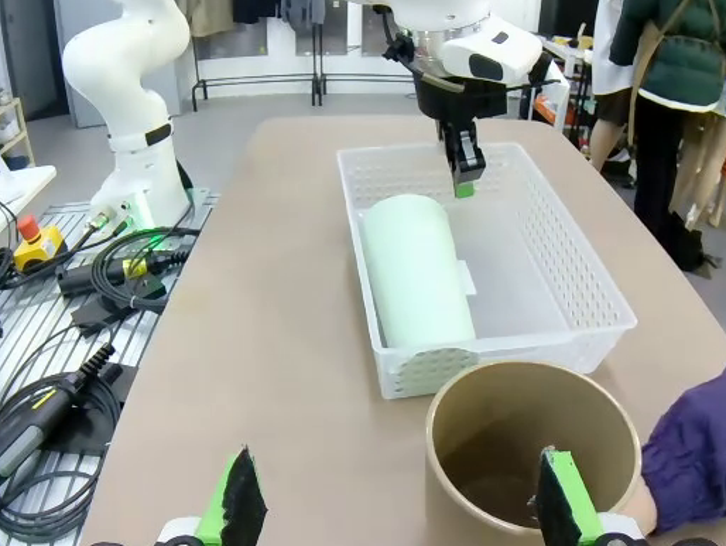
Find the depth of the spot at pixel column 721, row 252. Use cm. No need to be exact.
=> About 212 cm.
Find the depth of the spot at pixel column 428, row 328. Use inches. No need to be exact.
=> About 15 in.
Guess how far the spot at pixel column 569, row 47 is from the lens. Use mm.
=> About 2699 mm.
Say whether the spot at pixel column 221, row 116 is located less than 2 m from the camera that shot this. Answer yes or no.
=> No.
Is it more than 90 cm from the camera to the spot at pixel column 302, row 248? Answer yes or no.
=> No.
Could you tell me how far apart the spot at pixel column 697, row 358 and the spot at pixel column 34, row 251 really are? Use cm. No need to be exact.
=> About 97 cm.
